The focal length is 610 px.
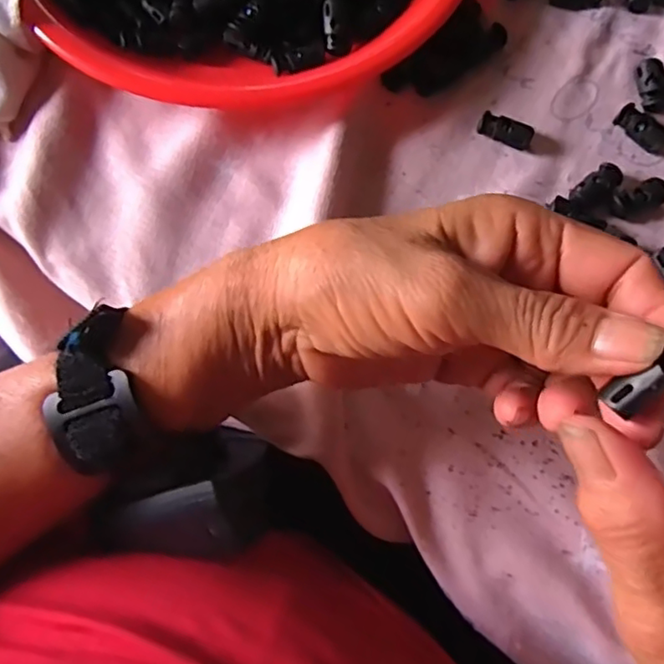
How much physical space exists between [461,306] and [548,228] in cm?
4.6

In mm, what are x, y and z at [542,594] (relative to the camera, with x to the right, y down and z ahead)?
(88, 108, 269)

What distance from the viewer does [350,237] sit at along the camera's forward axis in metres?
0.188

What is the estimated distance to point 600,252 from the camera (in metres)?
0.191

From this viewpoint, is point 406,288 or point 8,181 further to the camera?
point 8,181

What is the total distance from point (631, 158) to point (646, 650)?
0.234 m

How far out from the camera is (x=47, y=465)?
22.3 centimetres

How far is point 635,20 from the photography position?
0.324 meters

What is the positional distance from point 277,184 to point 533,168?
0.131m

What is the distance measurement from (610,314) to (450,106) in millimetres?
179

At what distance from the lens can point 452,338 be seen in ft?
0.593

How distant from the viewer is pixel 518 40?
12.59 inches

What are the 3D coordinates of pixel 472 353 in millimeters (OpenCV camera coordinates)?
(53, 7, 232)

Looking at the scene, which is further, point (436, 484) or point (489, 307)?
point (436, 484)

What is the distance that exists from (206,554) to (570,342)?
158mm

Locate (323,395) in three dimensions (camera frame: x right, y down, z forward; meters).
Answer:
(-0.004, 0.026, 0.268)

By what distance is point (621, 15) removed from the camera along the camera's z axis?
325 millimetres

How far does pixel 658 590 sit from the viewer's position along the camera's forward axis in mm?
168

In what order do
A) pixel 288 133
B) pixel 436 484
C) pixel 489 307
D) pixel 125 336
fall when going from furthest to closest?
pixel 288 133, pixel 436 484, pixel 125 336, pixel 489 307

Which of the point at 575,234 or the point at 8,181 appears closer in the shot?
the point at 575,234

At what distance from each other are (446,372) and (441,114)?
15.0cm

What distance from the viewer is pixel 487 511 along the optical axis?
0.891 feet

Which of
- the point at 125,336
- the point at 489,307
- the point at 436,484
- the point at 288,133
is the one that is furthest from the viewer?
the point at 288,133
